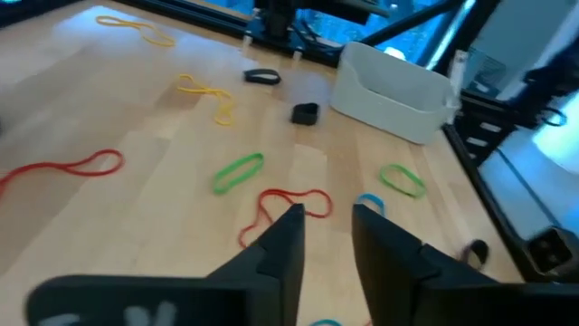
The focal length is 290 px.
Question: Where the white bin seen at (393, 108) is the reference, is the small black block seen at (306, 111) right or left of it in the photo?
Options: right | left
Answer: left

Question: With the gripper camera view in mind, would the white bin seen at (393, 108) be wider than 0.4 metres?
Options: No | Yes
Answer: No

